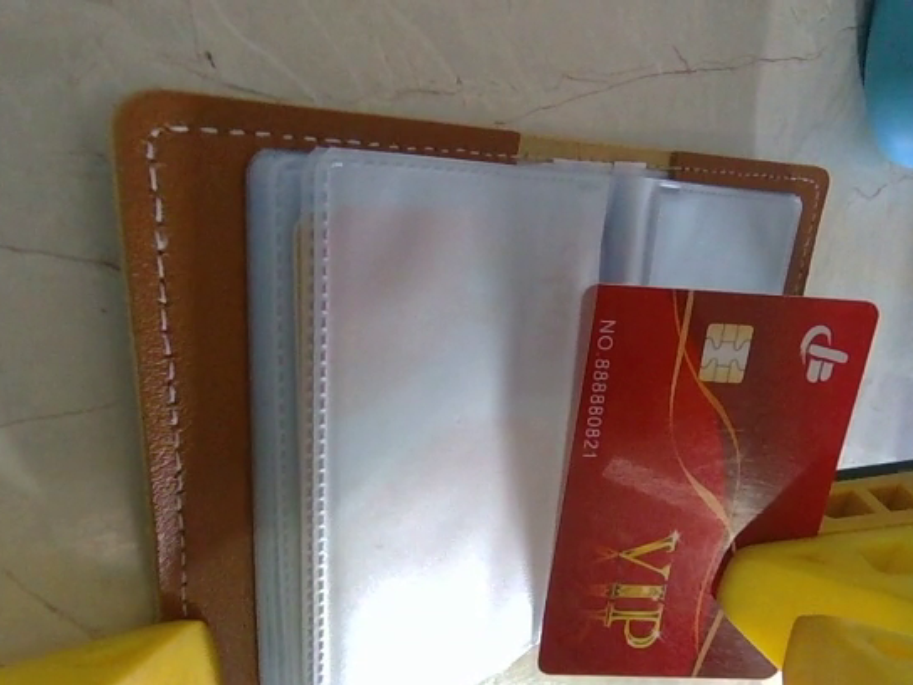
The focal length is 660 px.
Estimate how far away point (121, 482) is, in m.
0.08
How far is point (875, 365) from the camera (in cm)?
27.6
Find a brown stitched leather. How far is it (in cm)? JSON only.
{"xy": [183, 146], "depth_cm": 7.3}
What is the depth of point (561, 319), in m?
0.11
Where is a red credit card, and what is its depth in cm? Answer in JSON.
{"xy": [720, 395], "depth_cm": 12.1}
